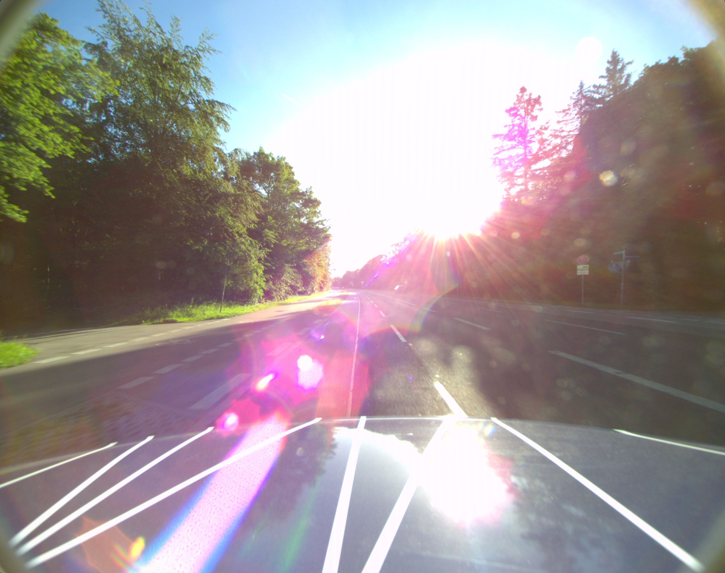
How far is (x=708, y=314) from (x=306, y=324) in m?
21.4

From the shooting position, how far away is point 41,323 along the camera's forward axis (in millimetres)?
12873

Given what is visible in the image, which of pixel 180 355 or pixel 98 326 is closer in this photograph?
pixel 180 355

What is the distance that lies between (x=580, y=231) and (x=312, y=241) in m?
31.6

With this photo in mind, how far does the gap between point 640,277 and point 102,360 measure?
87.7 feet

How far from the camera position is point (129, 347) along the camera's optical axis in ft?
23.8

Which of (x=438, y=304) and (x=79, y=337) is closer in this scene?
(x=79, y=337)

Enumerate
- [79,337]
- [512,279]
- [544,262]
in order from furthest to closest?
[512,279] > [544,262] > [79,337]

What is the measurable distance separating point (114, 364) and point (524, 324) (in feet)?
41.2

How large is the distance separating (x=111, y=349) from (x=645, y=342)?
14480 mm

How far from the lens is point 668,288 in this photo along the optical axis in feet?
53.5

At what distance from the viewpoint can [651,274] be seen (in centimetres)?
1668

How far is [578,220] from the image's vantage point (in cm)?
1789

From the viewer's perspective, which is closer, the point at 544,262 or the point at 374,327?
the point at 374,327

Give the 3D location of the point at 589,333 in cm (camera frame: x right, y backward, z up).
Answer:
(707, -797, -136)

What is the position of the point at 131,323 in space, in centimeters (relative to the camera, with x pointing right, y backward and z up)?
(-1096, -1200, -160)

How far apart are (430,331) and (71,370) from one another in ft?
30.4

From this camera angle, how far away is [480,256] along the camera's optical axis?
31.9 meters

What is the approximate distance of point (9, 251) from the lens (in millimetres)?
15048

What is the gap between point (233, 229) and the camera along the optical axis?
20450 mm

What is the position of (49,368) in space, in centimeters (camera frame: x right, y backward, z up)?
(-679, -550, -170)

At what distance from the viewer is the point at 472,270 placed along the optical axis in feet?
107

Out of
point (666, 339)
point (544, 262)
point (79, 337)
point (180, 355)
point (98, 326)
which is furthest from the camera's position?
point (544, 262)
